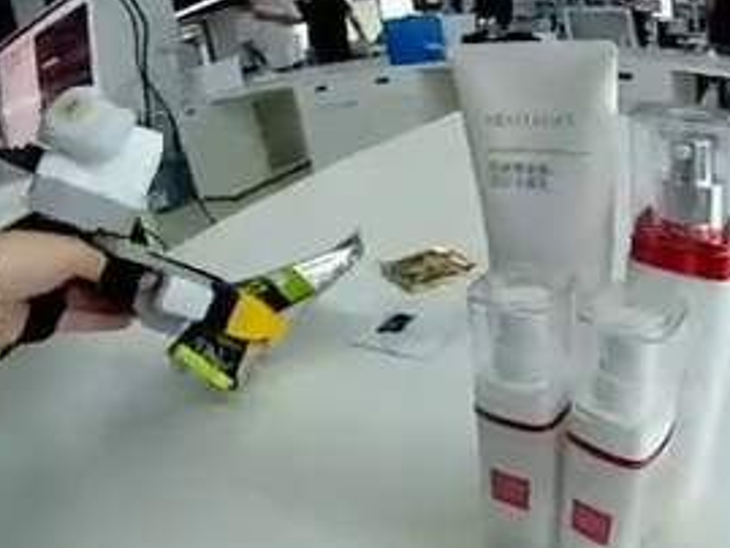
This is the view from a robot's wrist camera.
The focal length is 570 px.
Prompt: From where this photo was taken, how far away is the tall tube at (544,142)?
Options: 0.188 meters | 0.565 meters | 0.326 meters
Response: 0.188 meters

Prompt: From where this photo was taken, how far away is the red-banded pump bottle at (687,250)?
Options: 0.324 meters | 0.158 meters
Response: 0.158 meters

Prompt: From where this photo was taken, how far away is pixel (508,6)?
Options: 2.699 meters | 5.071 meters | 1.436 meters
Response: 5.071 meters

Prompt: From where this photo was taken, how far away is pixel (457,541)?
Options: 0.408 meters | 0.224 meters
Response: 0.224 meters

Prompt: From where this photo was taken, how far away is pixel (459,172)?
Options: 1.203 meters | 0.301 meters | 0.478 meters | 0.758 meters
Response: 0.758 meters

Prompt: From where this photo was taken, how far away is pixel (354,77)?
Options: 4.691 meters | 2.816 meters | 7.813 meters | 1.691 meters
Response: 2.816 meters

